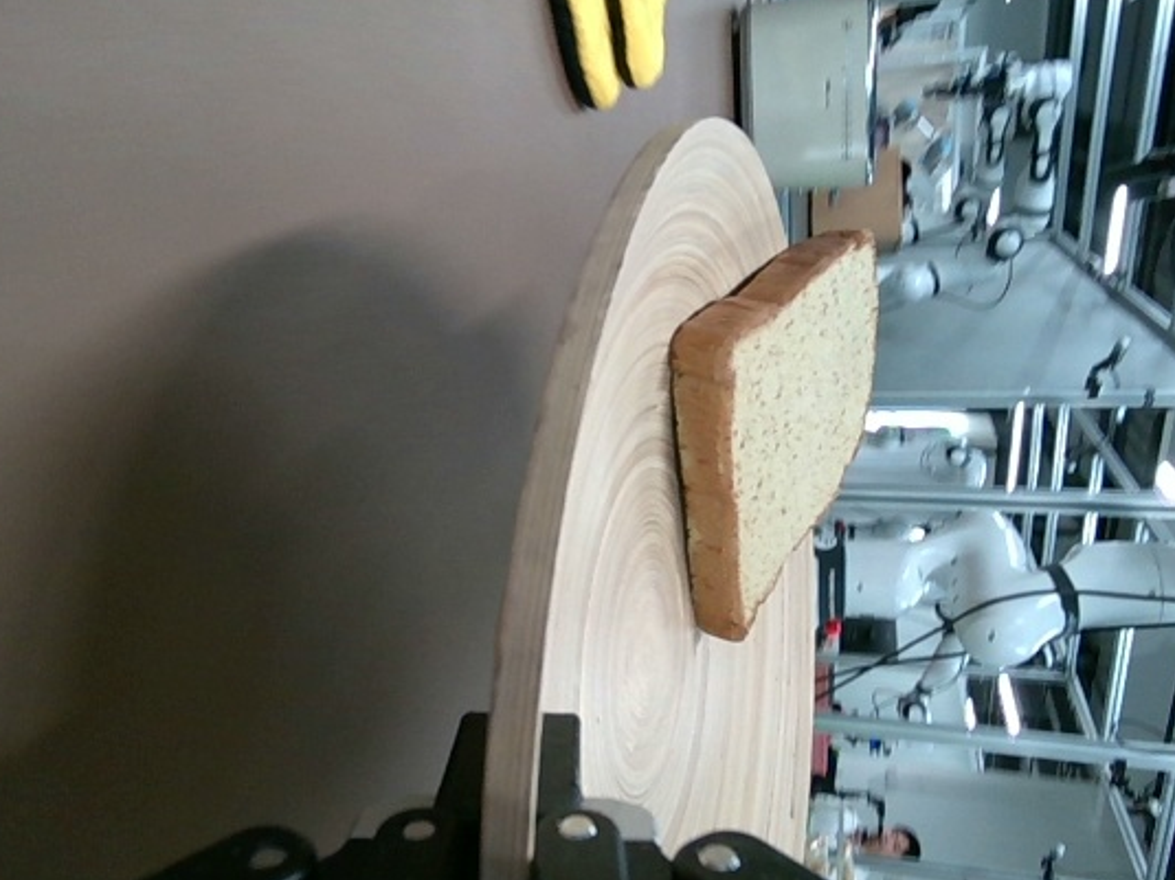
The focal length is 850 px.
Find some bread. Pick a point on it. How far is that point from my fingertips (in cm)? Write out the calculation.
Where the fingertips would meet: pixel (517, 763), depth ≈ 16.4 cm
Bread: pixel (771, 360), depth ≈ 24.2 cm
Forward = object depth - fingertip depth = 24.2 - 16.4 = 7.8 cm
Right of the fingertips ≈ 6.7 cm
Down from the fingertips ≈ -8.5 cm
Distance = √(forward² + right² + down²) = √(7.8² + 6.7² + (-8.5)²) = 13.3 cm
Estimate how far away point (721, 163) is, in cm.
21.8
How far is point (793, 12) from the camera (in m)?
1.08
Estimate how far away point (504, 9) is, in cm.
37.8
